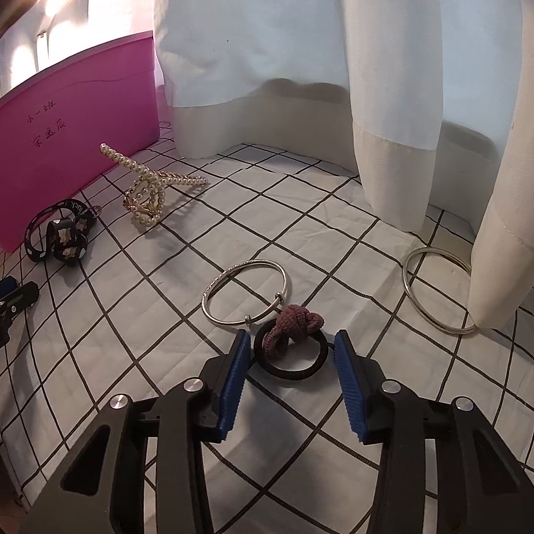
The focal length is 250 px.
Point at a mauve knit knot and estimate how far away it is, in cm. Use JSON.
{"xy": [295, 323], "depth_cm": 12.1}
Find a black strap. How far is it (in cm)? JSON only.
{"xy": [288, 375], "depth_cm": 11.4}
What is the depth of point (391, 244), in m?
0.176
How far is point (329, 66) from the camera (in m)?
0.184
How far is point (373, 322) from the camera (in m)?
0.137
